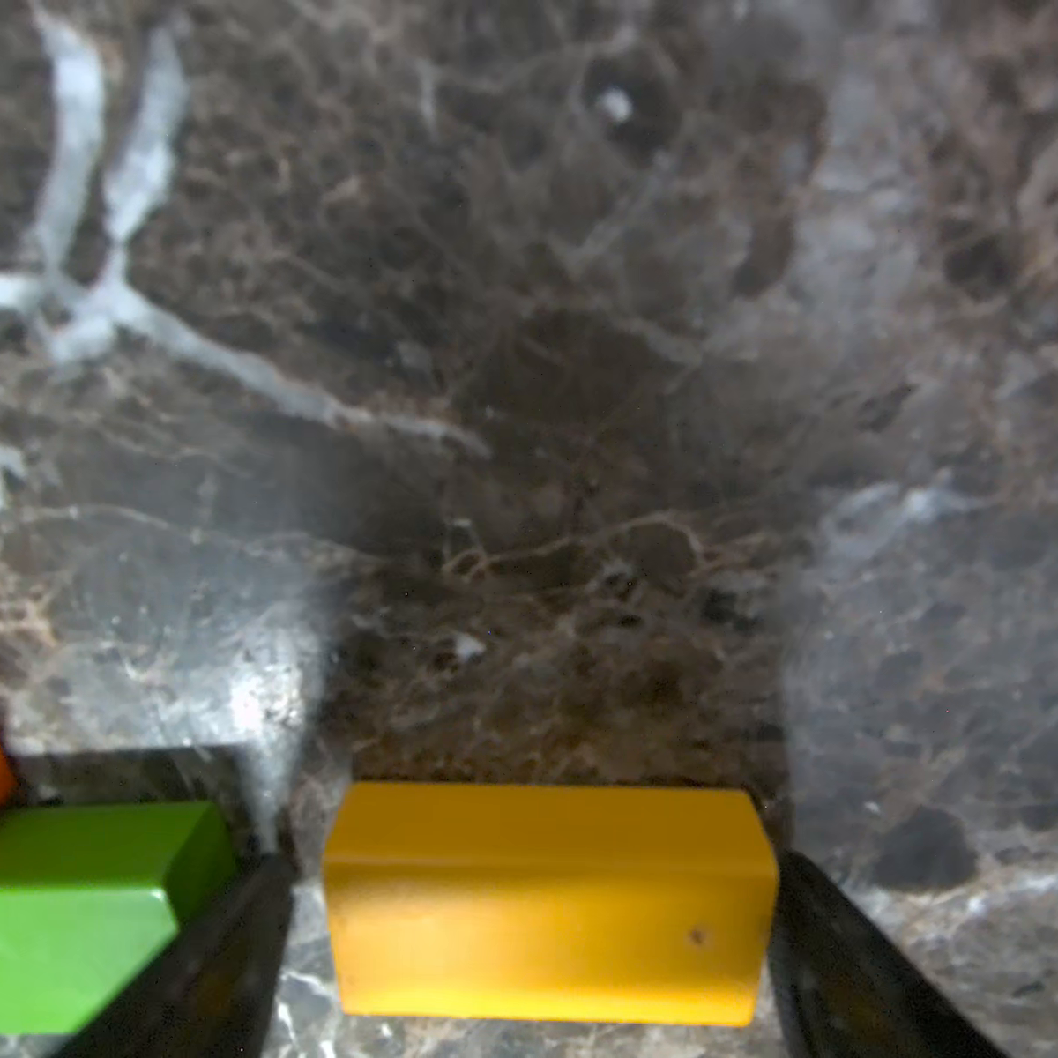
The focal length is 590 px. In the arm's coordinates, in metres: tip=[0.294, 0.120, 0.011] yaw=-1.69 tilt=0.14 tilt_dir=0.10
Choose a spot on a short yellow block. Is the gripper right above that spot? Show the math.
Short yellow block: pixel (542, 903)
Spot straight below the gripper: (524, 877)
Error right in the image ≈ 0.003 m
Error up in the image ≈ 0.010 m, after correcting for the viewing angle (in raw pixels, the point is below the landing spot)
Image right, in the arm's axes = (cos(yaw), sin(yaw)) = (cos(-1.69), sin(-1.69)) = (-0.119, -0.993)
Image up, in the arm's axes = (-sin(yaw), cos(yaw)) = (0.993, -0.119)
Move = error right × image right + error up × image up = 0.003 × (-0.119, -0.993) + 0.010 × (0.993, -0.119) = (0.010, -0.004) m
Target = tip + move = (0.294, 0.120) + (0.010, -0.004) = (0.304, 0.116) m
Length of the move = √(0.010² + (-0.004)²) = 0.011 m
Lined up (within 0.02 m)? 0.011 < 0.02, so yes
